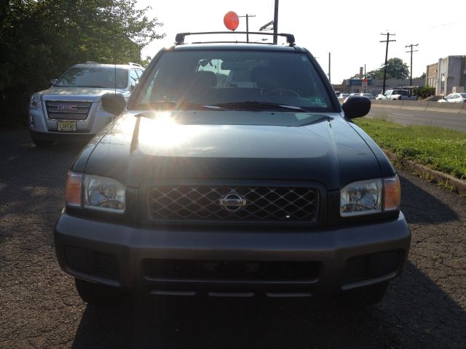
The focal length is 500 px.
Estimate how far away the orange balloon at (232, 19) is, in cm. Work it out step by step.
Endpoints: (231, 10), (231, 30)
Physical size ≈ 30.5 cm
Apparent size = 30 − 10 = 20 px
Depth = focal length × physical size ÷ apparent size = 500 × 30.5 ÷ 20 = 762.5 cm
